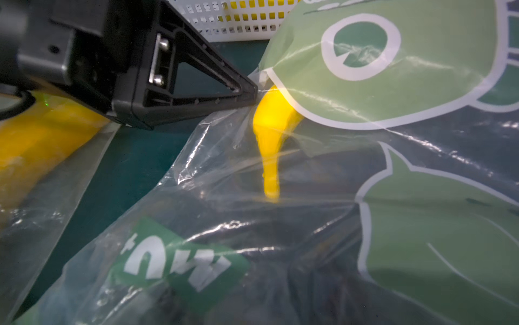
[INFO] left-right and up-down from the tool axis to the white basket near (226,20): Left: 4 cm and up: 13 cm
[INFO] the white basket near (226,20) depth (from camera): 23 cm
